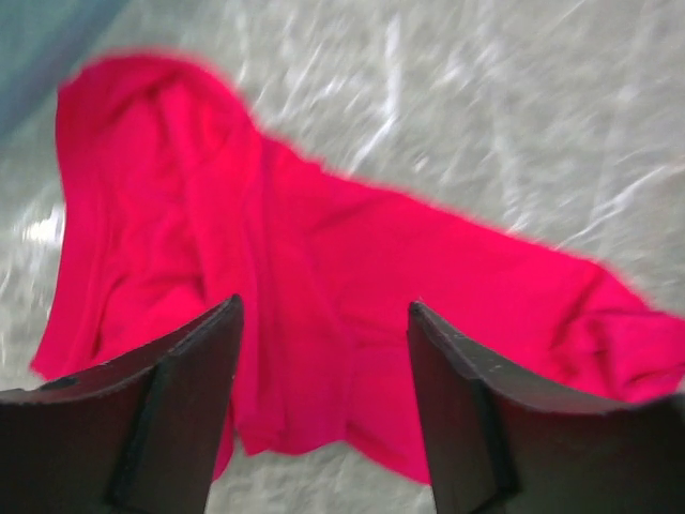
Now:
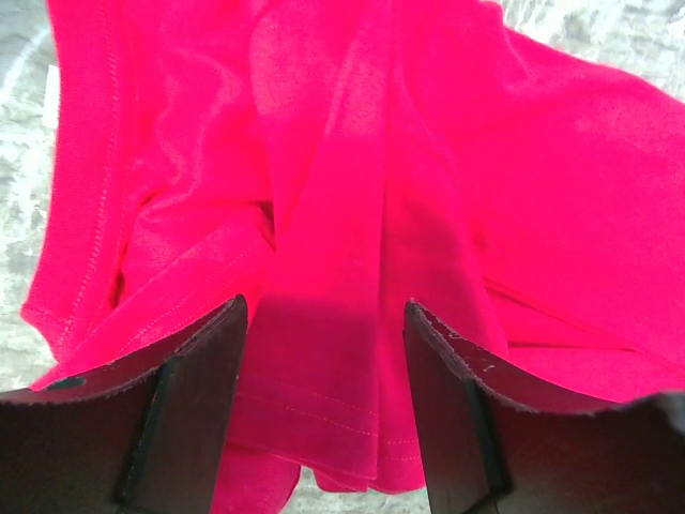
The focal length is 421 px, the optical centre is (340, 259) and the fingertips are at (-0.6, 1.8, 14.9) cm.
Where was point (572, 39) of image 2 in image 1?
[365, 173]
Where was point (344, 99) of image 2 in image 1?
[242, 215]
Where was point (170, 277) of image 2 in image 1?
[134, 332]
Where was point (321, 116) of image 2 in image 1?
[230, 225]
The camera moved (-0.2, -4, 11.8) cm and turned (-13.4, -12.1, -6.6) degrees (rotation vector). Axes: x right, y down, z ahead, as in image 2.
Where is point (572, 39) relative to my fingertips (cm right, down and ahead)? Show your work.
Match in image 1: (365, 173)
Lens distortion: small
Without the rotation = (365, 173) rotated by (13.4, 12.1, 6.6) degrees = (480, 67)
Shift in x = 480 − 572 = -92 px
Pixels from centre = 480 − 340 = 140 px
Depth = (focal length × move right − pixels from centre × move ahead) / shift = (421 × (-0.2) − 140 × 11.8) / (-92) = (-84.2 − 1652) / (-92) = -1736.2 / (-92) = 18.9 cm
Right of the camera ≈ 10.6 cm
Down from the camera ≈ -10.1 cm
From the fingertips = (right, down, depth) − fingertips = (10.6, -10.1, 18.9) − (-0.6, 1.8, 14.9) = (11.2, -11.9, 4.0) cm
Would closing now pinch that exact spot? no
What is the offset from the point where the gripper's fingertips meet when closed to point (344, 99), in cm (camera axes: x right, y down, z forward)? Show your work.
Match in image 1: (242, 215)
Lens distortion: small
Without the rotation = (242, 215) rotated by (13.4, 12.1, 6.6) degrees = (342, 107)
Shift in y = 107 − 99 = 8 px, too small to triangulate
Depth by eye ≈ 16.3 cm
Right of the camera = (x − centre x) × depth / focal length = (344 − 340) × 16.3 / 421 = 0.2 cm
Down from the camera = (y − centre y) × depth / focal length = (99 − 259) × 16.3 / 421 = -6.2 cm
From the fingertips = (right, down, depth) − fingertips = (0.2, -6.2, 16.3) − (-0.6, 1.8, 14.9) = (0.8, -8.0, 1.4) cm
Would closing now pinch that exact spot? no
